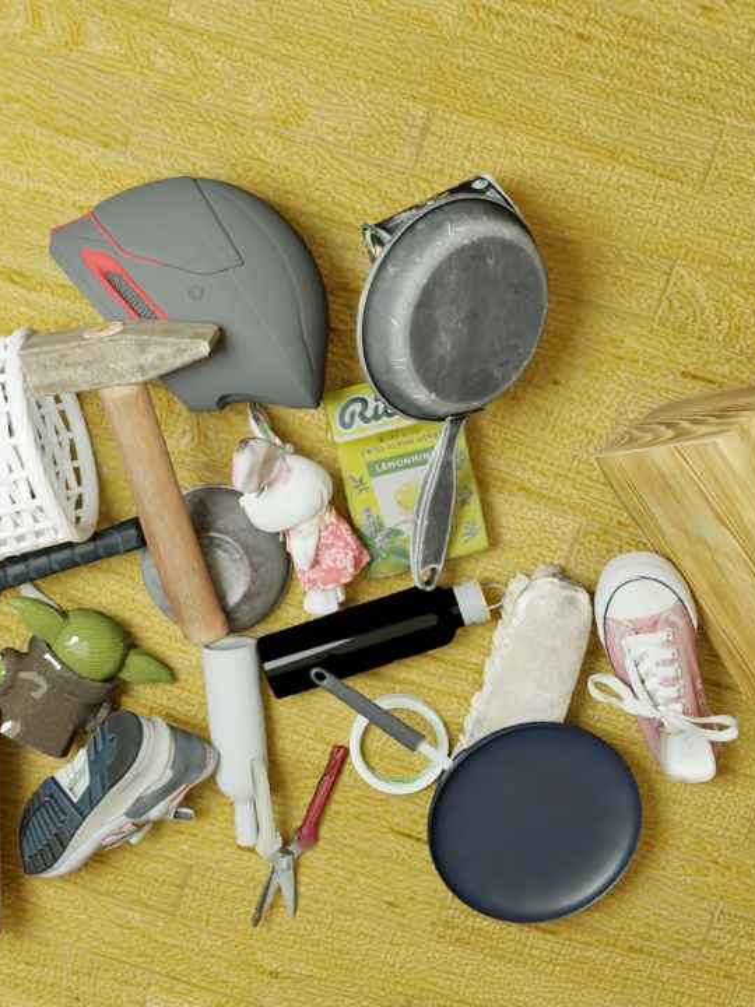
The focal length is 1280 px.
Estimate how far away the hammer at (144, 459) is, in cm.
107.0
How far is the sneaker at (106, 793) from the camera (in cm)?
120.3
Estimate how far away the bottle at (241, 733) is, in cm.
121.0
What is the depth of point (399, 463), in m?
1.145
